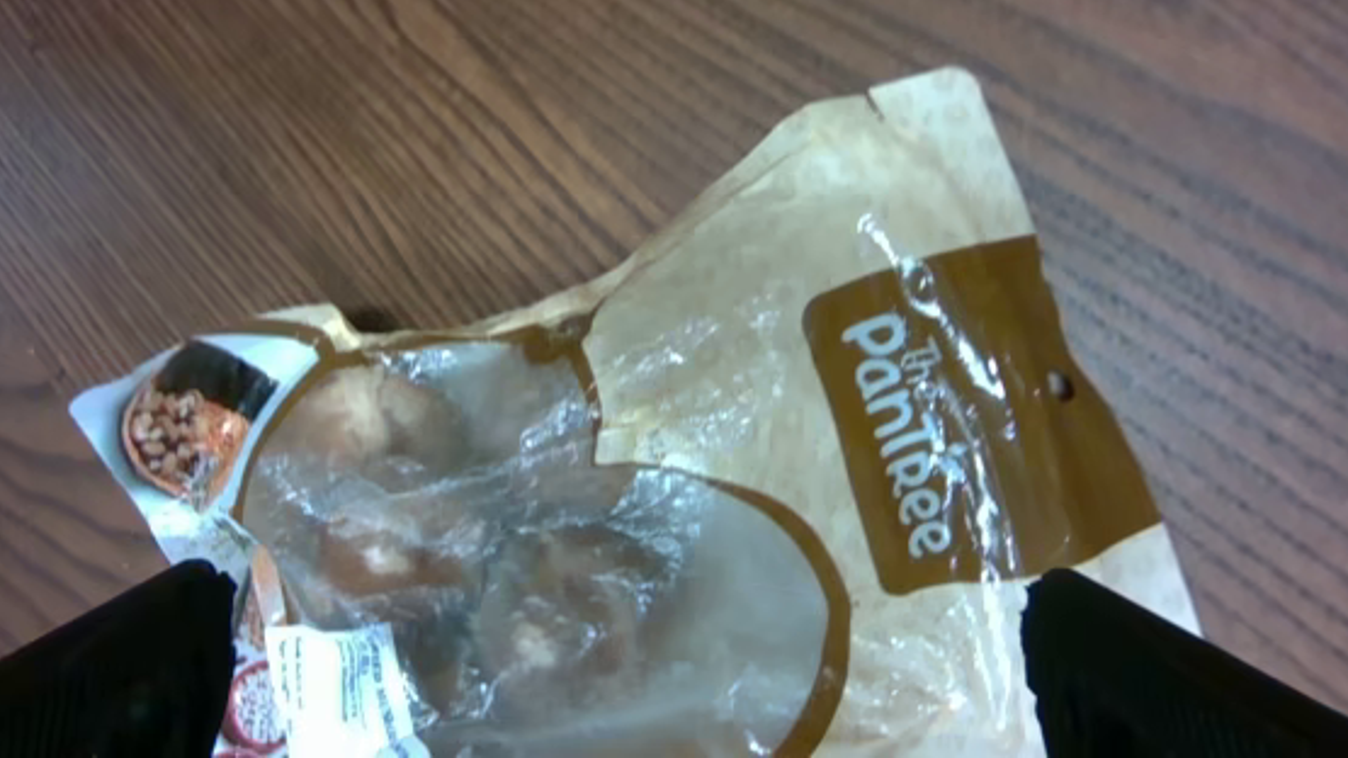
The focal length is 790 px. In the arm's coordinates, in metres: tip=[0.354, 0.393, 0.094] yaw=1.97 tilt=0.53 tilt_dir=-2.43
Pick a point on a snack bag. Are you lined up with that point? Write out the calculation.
Snack bag: pixel (659, 516)
Where the gripper would land: (709, 509)
Offset right in the image ≈ -0.011 m
Offset up in the image ≈ -0.002 m
Image right, in the arm's axes = (cos(yaw), sin(yaw)) = (cos(1.97), sin(1.97)) = (-0.389, 0.921)
Image up, in the arm's axes = (-sin(yaw), cos(yaw)) = (-0.921, -0.389)
Move = offset right * image right + offset up * image up = -0.011 * (-0.389, 0.921) + (-0.002) * (-0.921, -0.389) = (0.006, -0.009) m
Target = tip + move = (0.354, 0.393) + (0.006, -0.009) = (0.360, 0.384) m
Length of the move = sqrt(0.006^2 + (-0.009)^2) = 0.011 m
Lined up (within 0.02 m)? 0.011 < 0.02, so yes
